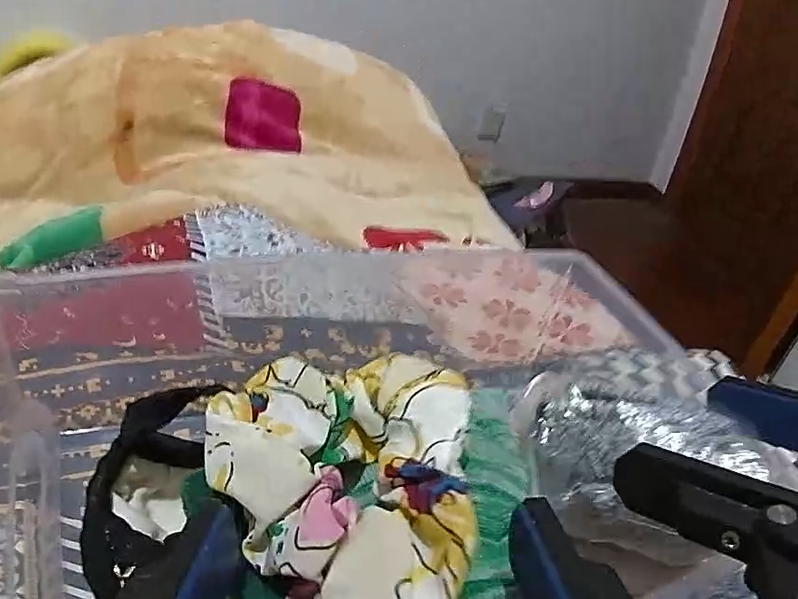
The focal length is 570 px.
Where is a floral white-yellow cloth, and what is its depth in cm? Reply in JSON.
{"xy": [298, 442], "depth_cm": 14.3}
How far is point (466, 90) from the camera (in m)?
1.554
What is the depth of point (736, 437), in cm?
15.2
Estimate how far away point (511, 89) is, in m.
1.602
